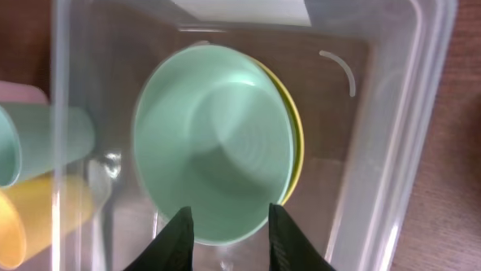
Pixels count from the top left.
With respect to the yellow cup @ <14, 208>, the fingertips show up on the right side of the frame.
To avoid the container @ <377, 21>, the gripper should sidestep left.
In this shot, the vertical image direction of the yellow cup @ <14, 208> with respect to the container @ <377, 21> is down.
